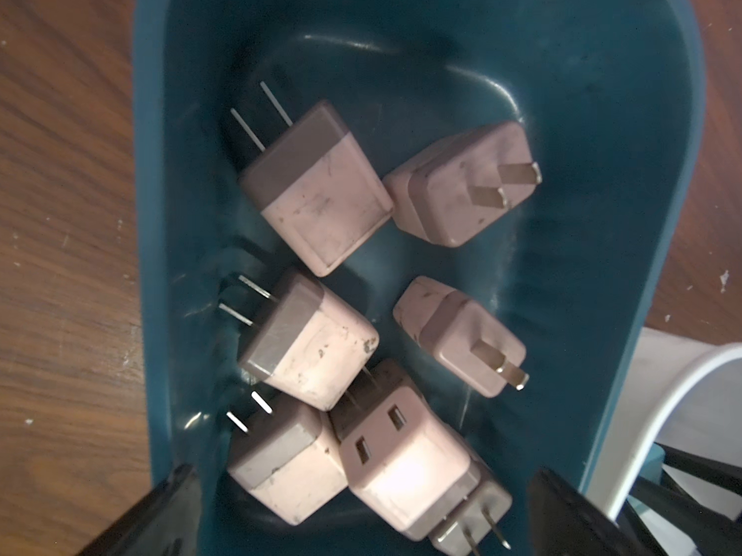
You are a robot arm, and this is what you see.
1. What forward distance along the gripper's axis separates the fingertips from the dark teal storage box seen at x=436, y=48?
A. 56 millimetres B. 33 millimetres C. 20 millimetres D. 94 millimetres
D
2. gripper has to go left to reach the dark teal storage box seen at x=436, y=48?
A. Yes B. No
B
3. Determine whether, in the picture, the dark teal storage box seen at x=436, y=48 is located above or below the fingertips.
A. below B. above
B
